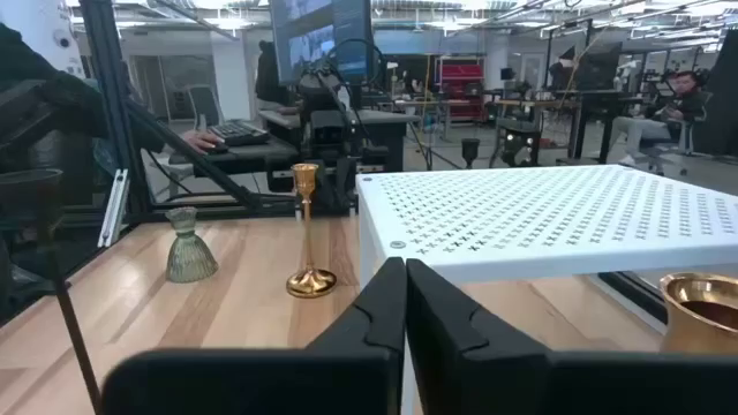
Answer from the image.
camera proximity the spot at 235,224 vs the spot at 477,362 - the spot at 477,362
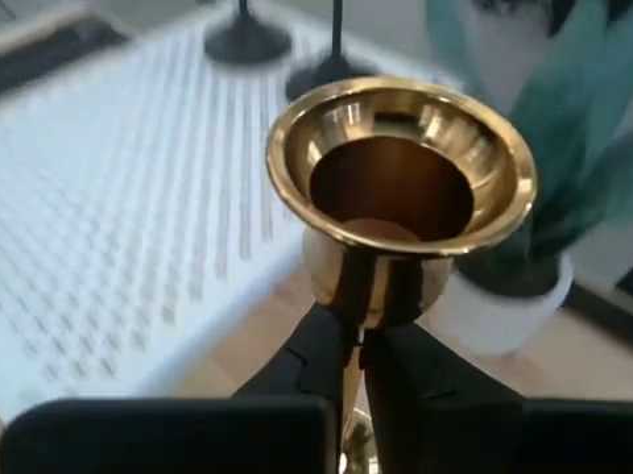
camera proximity the spot at 387,332 vs the spot at 194,105 - the spot at 387,332
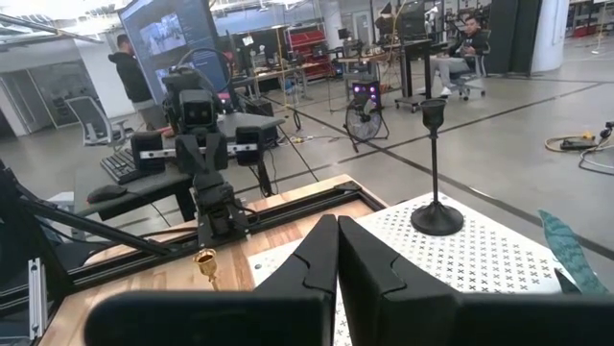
camera proximity the spot at 339,61 vs the spot at 216,62 - the spot at 216,62
